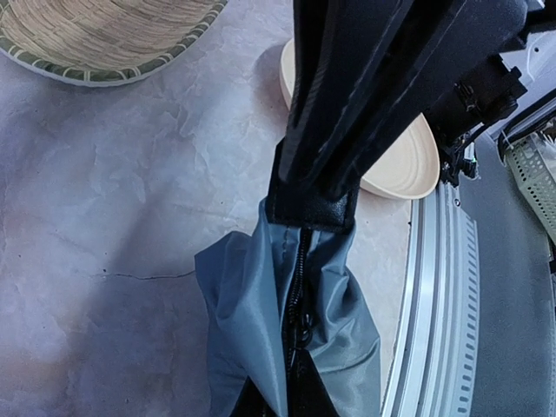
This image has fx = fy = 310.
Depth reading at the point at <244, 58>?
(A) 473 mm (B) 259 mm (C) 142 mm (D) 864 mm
(B) 259 mm
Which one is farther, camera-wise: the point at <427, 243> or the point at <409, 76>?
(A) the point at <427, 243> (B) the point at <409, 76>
(A) the point at <427, 243>
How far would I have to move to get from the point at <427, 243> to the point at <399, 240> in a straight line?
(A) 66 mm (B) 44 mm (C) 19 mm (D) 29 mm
(B) 44 mm
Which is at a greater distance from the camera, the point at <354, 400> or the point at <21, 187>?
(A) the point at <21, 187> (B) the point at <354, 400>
(A) the point at <21, 187>
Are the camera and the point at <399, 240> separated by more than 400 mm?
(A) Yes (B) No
(B) No
